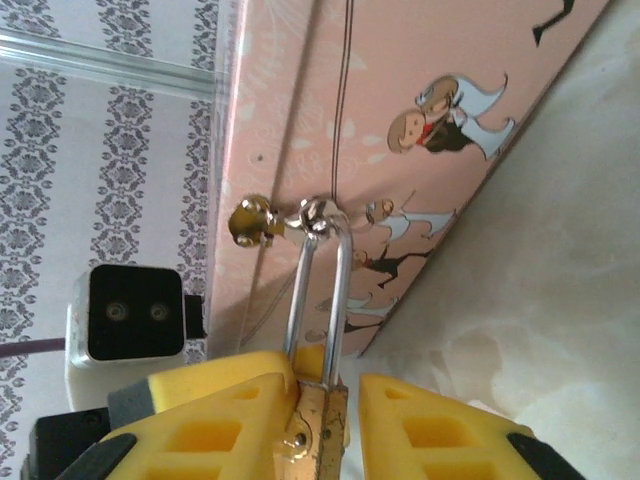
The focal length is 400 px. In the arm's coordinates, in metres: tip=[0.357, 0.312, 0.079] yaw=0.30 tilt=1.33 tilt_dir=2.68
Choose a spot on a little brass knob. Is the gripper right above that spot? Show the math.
Little brass knob: at (251, 221)
Spot straight below the gripper: (539, 384)
Error right in the picture ≈ -0.022 m
Error up in the picture ≈ 0.049 m
Picture right, in the arm's axes = (cos(yaw), sin(yaw)) = (cos(0.30), sin(0.30)) = (0.955, 0.296)
Picture up, in the arm's axes = (-sin(yaw), cos(yaw)) = (-0.296, 0.955)
Move = error right × picture right + error up × picture up = -0.022 × (0.955, 0.296) + 0.049 × (-0.296, 0.955) = (-0.036, 0.040) m
New position = tip + move = (0.357, 0.312) + (-0.036, 0.040) = (0.321, 0.352) m
Length of the move = √((-0.036)² + 0.040²) = 0.054 m
Lined up (within 0.02 m)? 0.054 ≥ 0.02, so no
